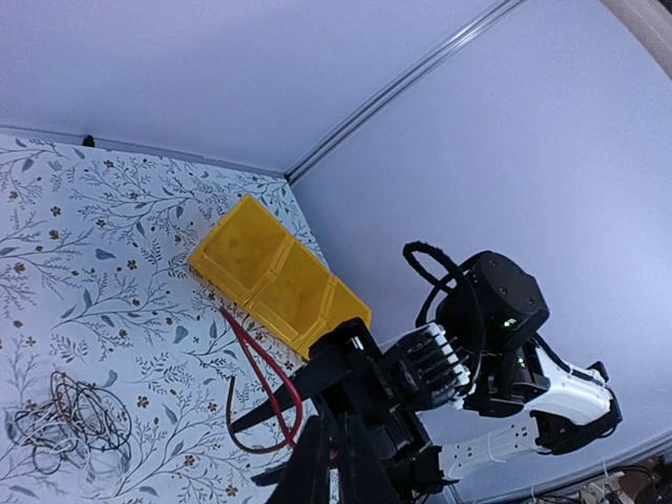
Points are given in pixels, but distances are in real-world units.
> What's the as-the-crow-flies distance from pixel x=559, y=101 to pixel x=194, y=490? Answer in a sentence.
I'd say 0.948 m.
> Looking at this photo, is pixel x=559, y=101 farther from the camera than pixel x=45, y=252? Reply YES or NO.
YES
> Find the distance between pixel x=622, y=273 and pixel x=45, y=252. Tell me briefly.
Roughly 0.986 m in a straight line.
